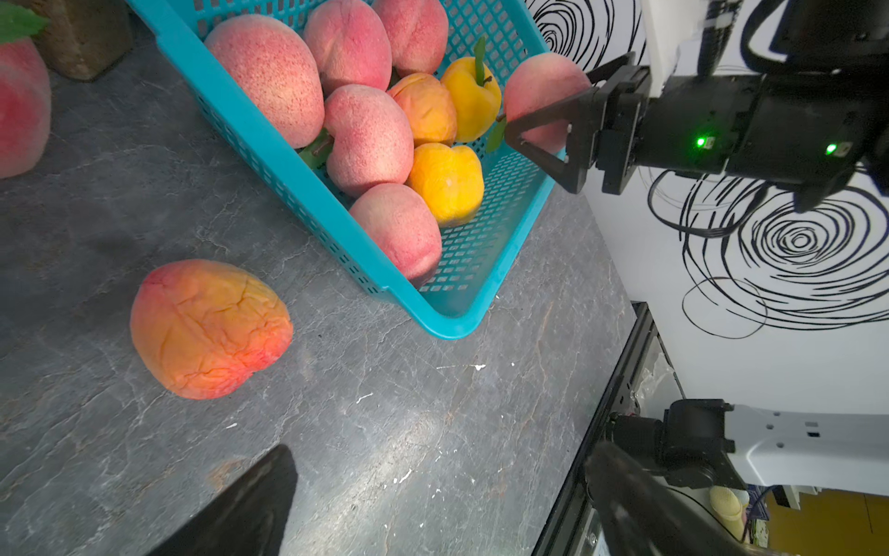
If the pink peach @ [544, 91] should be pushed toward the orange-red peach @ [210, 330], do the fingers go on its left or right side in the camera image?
right

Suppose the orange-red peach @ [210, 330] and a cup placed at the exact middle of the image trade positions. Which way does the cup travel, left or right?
left

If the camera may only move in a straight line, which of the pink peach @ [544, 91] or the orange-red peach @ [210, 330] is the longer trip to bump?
the pink peach

